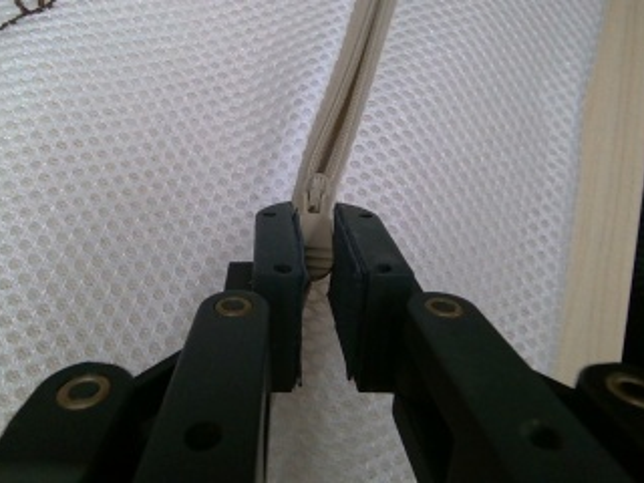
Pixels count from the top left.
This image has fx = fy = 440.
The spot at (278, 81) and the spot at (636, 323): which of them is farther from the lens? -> The spot at (636, 323) is deeper.
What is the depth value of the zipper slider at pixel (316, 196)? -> Estimated at 4.4 inches.
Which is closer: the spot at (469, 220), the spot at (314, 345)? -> Closer: the spot at (314, 345)
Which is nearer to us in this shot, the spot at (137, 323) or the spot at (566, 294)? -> Should be the spot at (137, 323).
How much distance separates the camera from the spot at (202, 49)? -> Estimated at 5.5 inches.
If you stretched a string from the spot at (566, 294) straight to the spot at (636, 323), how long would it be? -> About 1.6 inches, straight-line.
